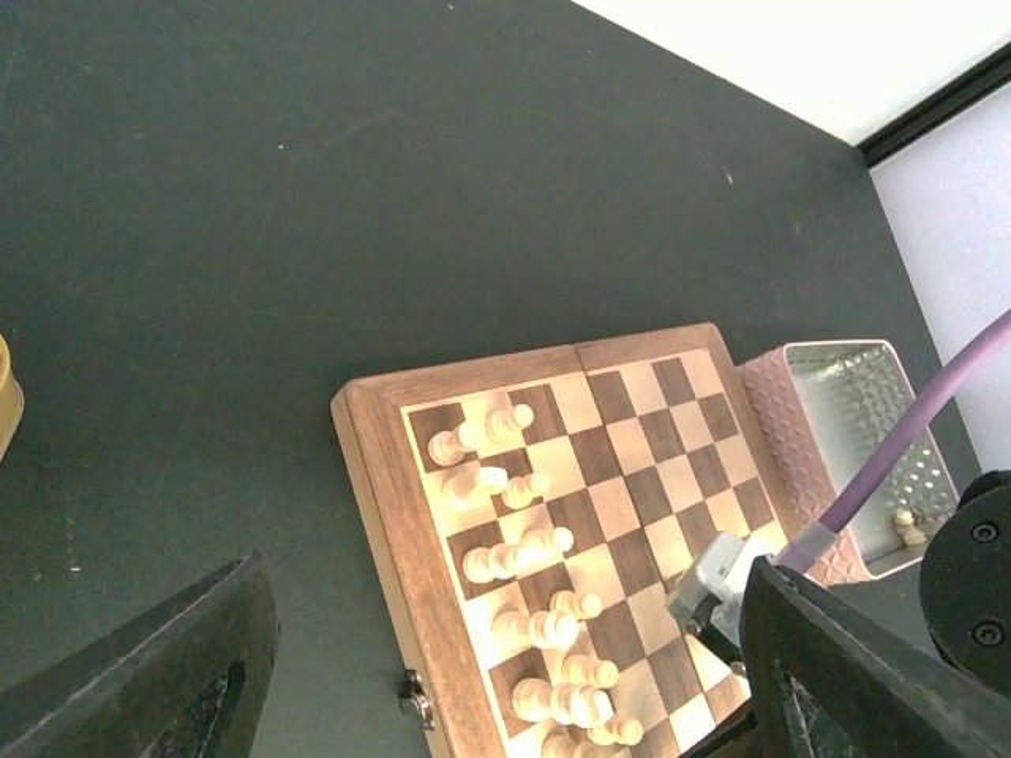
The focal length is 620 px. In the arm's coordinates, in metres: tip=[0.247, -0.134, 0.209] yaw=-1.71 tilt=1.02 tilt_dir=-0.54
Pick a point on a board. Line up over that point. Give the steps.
Board: pixel (643, 438)
Going straight down, the gripper lands at: (252, 647)
Gap right in the image ≈ 0.198 m
Gap up in the image ≈ 0.122 m
Image right, in the arm's axes = (cos(yaw), sin(yaw)) = (cos(-1.71), sin(-1.71)) = (-0.139, -0.990)
Image up, in the arm's axes = (-sin(yaw), cos(yaw)) = (0.990, -0.139)
Move = gap right × image right + gap up × image up = 0.198 × (-0.139, -0.990) + 0.122 × (0.990, -0.139) = (0.093, -0.213) m
Target = tip + move = (0.247, -0.134) + (0.093, -0.213) = (0.340, -0.347) m
Length of the move = √(0.093² + (-0.213)²) = 0.232 m
Lined up before the move (within 0.02 m)? 0.232 ≥ 0.02, so no
